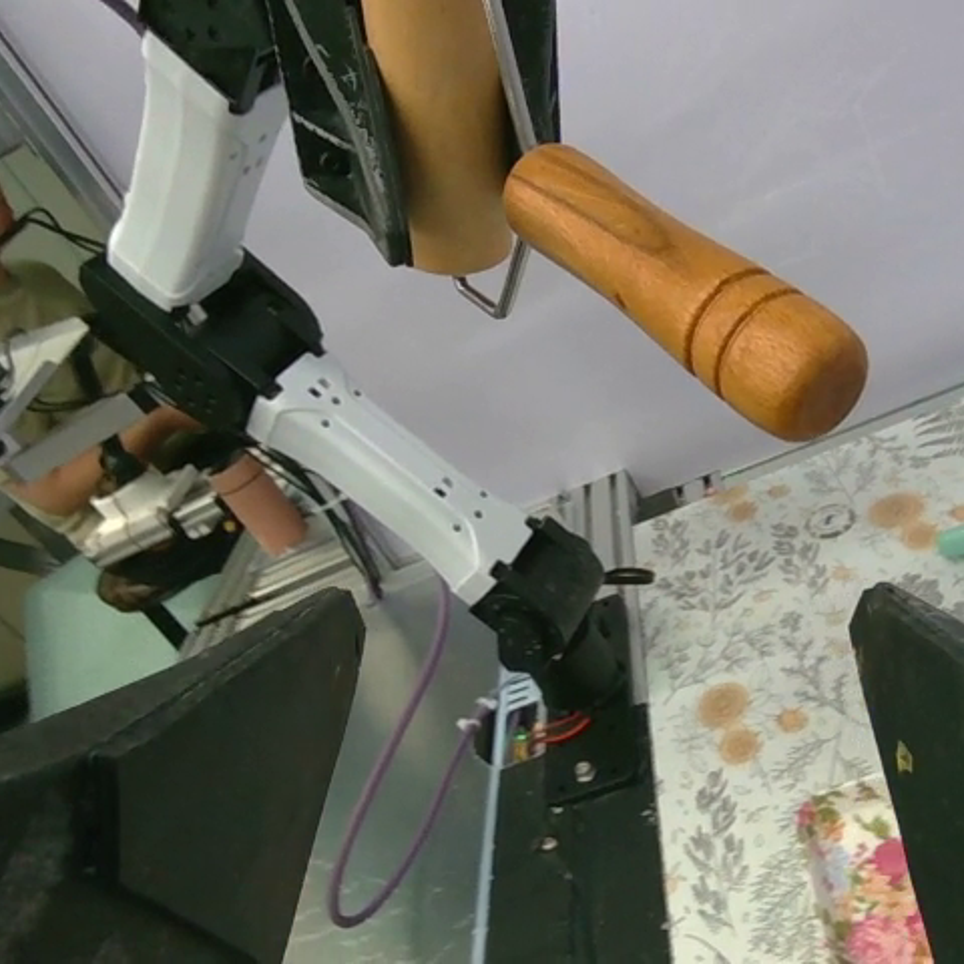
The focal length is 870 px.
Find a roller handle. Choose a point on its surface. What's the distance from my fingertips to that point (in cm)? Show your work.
Where the fingertips would meet: pixel (605, 599), depth ≈ 14.9 cm
Roller handle: pixel (764, 346), depth ≈ 17.4 cm
Forward = object depth - fingertip depth = 17.4 - 14.9 = 2.5 cm
Right of the fingertips ≈ 3.1 cm
Down from the fingertips ≈ -4.7 cm
Straight-line distance = √(forward² + right² + down²) = √(2.5² + 3.1² + (-4.7)²) = 6.2 cm
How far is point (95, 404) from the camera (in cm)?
82.4
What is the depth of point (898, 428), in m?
0.789
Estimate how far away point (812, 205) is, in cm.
78.9
